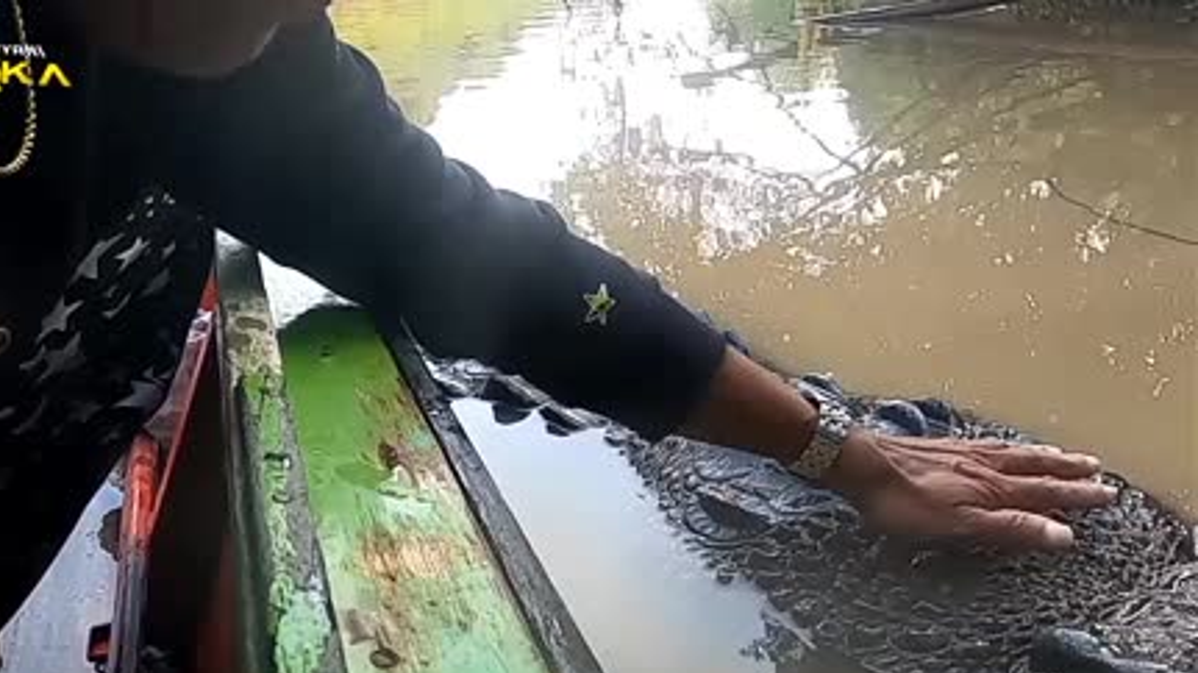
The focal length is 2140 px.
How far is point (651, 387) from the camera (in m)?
1.526
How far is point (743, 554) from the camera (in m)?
1.633
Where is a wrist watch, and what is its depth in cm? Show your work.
Location: (824, 438)
Edges: (810, 479), (835, 401)
Apparent size = √((835 − 810)² + (479 − 401)²) = 82 px
Actual size ≈ 6.0 cm
Depth = focal length × actual size ÷ apparent size = 2140 × 6.0 ÷ 82 = 156.6 cm
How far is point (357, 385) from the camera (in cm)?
159.0
